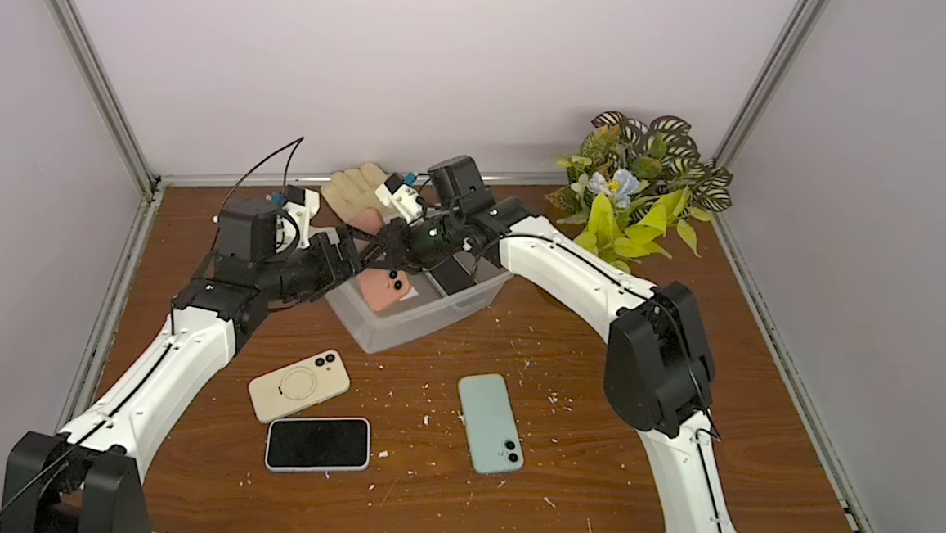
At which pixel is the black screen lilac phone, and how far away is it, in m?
(293, 445), 0.891 m
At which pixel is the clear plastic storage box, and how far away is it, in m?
(428, 304), 0.885 m
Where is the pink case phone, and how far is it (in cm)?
(383, 287), 85.5 cm
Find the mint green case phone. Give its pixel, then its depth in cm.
(492, 422), 90.4 cm
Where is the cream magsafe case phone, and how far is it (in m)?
(286, 392), 0.935 m
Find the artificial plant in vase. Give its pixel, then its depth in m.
(631, 187), 0.843 m
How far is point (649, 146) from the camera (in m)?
0.948
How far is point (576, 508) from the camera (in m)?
0.831
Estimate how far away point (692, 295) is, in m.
0.577
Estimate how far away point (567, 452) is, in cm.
88.0
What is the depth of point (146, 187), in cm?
125.9
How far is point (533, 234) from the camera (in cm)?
67.7
